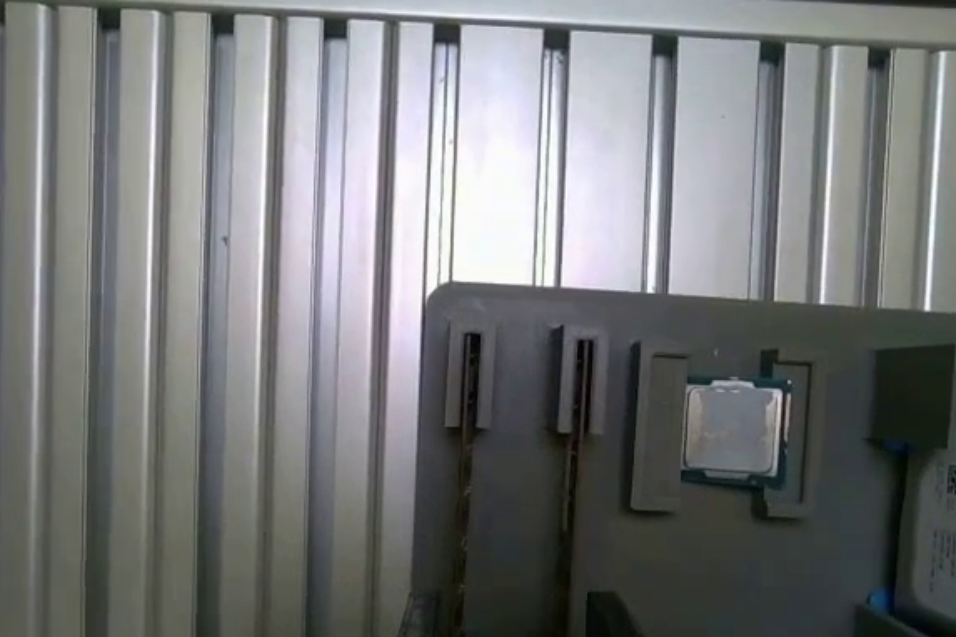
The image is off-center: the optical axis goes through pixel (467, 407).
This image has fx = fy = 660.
**Question:** Estimate the offset from the camera to the square processor chip in centimeters, expressed along x right, y down, z forward.
**Answer:** (9.2, 0.3, 22.5)

